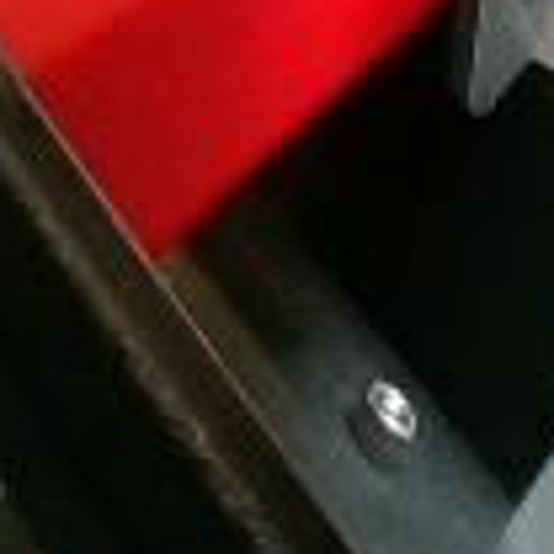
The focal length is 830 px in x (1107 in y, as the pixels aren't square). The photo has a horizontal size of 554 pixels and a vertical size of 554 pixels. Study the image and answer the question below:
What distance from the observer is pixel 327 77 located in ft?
0.37

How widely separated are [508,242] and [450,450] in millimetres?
31

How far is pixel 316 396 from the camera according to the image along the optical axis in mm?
140

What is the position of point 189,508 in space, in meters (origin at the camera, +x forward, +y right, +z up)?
(0.073, -0.007, -0.014)

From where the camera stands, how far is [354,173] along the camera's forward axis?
167 mm

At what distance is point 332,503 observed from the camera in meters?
0.12

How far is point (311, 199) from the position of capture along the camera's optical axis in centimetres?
17.3

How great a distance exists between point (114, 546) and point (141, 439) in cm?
3.3

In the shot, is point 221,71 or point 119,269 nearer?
point 119,269

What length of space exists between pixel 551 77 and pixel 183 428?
0.336ft

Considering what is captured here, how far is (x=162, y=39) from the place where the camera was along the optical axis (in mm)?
91

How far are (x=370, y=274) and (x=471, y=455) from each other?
3.2cm

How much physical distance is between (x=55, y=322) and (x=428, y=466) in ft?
0.27

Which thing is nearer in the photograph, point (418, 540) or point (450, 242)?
point (418, 540)

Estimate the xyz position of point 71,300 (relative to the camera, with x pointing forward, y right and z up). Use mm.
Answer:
(74, -17, -1)

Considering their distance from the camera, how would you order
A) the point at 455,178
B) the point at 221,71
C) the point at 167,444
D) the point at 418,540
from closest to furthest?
the point at 167,444 < the point at 221,71 < the point at 418,540 < the point at 455,178

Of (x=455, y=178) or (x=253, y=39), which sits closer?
(x=253, y=39)

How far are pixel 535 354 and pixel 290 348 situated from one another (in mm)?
45

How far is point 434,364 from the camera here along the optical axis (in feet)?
0.53

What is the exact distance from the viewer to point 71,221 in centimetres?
7.4

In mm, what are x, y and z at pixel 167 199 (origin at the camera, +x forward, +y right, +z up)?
(102, -13, 7)

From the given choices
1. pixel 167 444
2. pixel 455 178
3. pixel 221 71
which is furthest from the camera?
pixel 455 178

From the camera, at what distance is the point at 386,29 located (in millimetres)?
115
